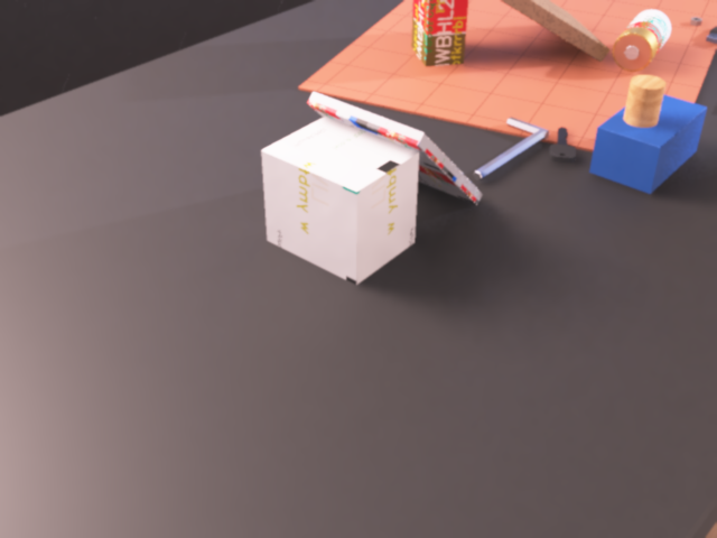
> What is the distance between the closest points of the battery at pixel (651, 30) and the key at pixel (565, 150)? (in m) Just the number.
0.13
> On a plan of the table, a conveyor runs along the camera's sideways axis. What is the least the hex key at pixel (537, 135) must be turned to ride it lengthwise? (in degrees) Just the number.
49
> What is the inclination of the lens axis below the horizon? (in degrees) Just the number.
36
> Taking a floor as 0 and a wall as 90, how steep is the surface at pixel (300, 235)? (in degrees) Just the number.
90
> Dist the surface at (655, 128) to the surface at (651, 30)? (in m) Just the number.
0.19
